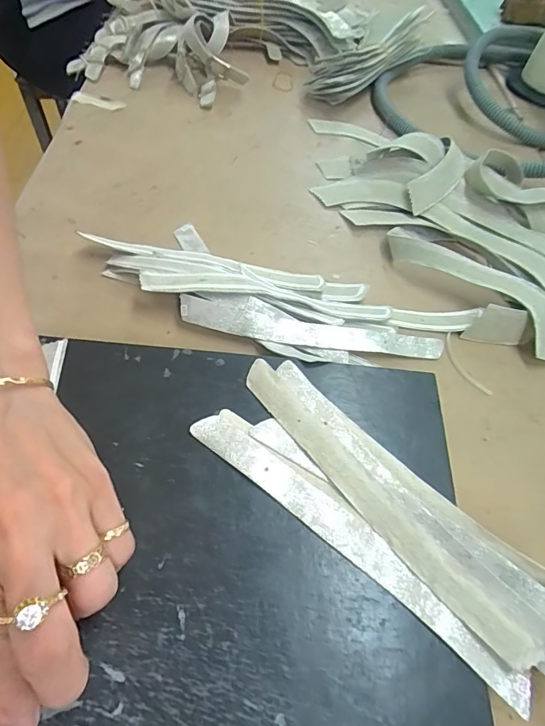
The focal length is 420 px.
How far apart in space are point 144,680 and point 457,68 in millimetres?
726

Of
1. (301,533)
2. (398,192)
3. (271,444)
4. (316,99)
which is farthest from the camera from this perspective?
(316,99)

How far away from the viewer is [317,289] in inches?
13.04

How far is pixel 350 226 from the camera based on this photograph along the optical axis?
0.389 metres

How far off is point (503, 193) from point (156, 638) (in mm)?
432

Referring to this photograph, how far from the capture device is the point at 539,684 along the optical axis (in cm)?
20.0

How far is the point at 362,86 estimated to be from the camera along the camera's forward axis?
1.616 ft

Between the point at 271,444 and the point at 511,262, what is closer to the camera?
the point at 271,444

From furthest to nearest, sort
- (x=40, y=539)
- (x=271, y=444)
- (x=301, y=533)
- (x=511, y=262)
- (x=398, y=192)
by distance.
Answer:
1. (x=398, y=192)
2. (x=511, y=262)
3. (x=271, y=444)
4. (x=301, y=533)
5. (x=40, y=539)

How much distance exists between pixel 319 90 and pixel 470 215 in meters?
0.249

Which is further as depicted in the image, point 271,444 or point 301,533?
point 271,444

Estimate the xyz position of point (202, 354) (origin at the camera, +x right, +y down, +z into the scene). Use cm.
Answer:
(-4.4, -0.5, 26.8)

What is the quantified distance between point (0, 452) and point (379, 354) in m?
0.232

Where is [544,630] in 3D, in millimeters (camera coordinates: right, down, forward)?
(117, 116, 182)

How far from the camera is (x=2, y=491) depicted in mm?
152

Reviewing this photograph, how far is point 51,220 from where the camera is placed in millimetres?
358

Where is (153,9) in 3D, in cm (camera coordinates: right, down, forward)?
(-15.7, -46.8, 55.9)

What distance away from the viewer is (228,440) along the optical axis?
0.232m

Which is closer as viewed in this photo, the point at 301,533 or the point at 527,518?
the point at 301,533

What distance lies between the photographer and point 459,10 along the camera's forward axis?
69.7 centimetres

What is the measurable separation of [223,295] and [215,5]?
0.486 m

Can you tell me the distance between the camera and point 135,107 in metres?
0.470

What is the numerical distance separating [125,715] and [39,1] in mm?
1058
